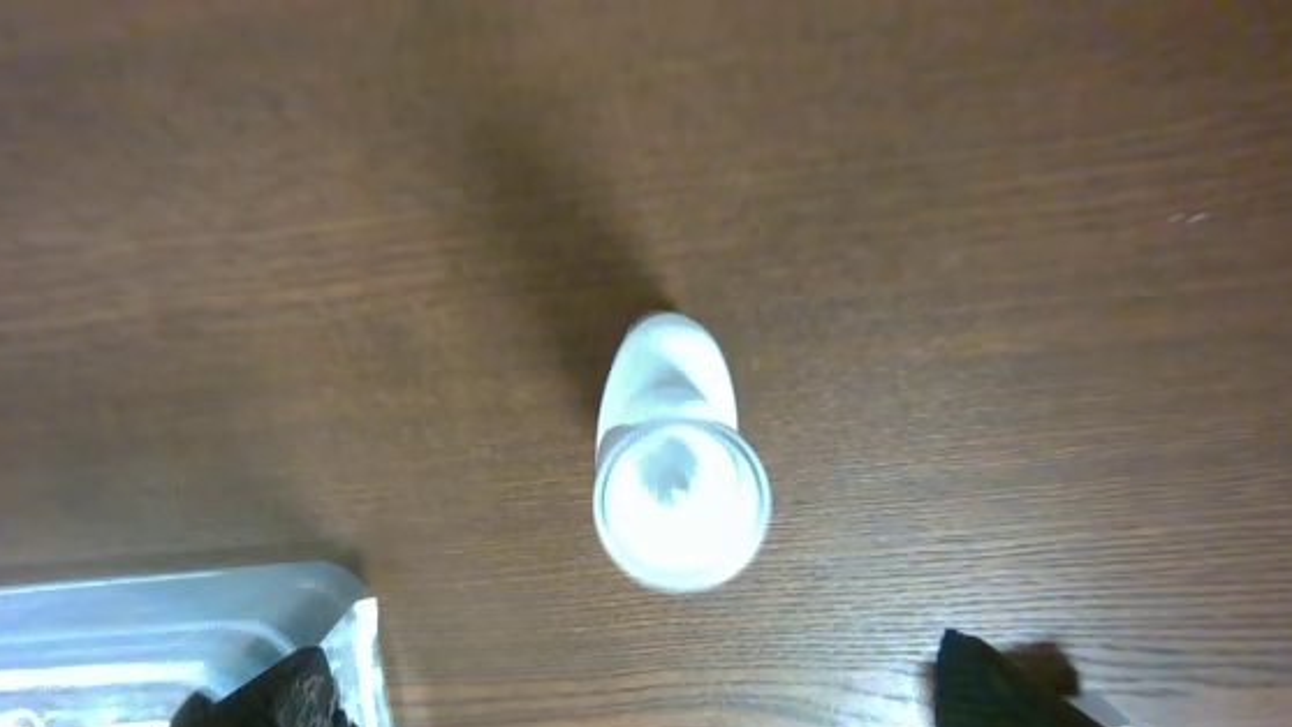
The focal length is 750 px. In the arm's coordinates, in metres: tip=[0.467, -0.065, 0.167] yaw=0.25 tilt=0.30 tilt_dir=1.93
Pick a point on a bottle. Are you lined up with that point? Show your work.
Bottle: pixel (681, 496)
Spot straight below the gripper: (623, 449)
Error right in the picture ≈ 0.012 m
Error up in the picture ≈ 0.015 m (as if seen from straight overhead; perspective puts the point's pixel below the landing spot)
Picture right, in the arm's axes = (cos(yaw), sin(yaw)) = (cos(0.25), sin(0.25)) = (0.969, 0.247)
Picture up, in the arm's axes = (-sin(yaw), cos(yaw)) = (-0.247, 0.969)
Move = error right * picture right + error up * picture up = 0.012 * (0.969, 0.247) + 0.015 * (-0.247, 0.969) = (0.008, 0.017) m
Goal = tip + move = (0.467, -0.065) + (0.008, 0.017) = (0.475, -0.048) m
Length of the move = sqrt(0.008^2 + 0.017^2) = 0.019 m
Lined up (within 0.02 m)? 0.019 < 0.02, so yes
